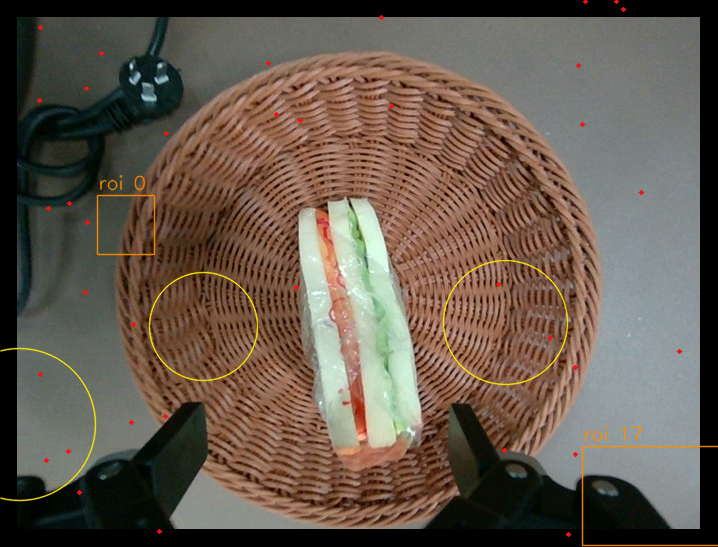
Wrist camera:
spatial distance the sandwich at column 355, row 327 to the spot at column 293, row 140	13.6cm
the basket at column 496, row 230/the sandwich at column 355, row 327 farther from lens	the basket
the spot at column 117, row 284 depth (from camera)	25.0cm
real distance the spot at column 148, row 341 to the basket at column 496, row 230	24.0cm
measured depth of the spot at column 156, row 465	11.2cm
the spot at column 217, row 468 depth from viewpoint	26.6cm
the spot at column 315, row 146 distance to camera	27.7cm
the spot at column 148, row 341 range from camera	26.1cm
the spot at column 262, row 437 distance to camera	29.4cm
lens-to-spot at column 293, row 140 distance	27.1cm
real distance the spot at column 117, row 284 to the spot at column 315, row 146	15.1cm
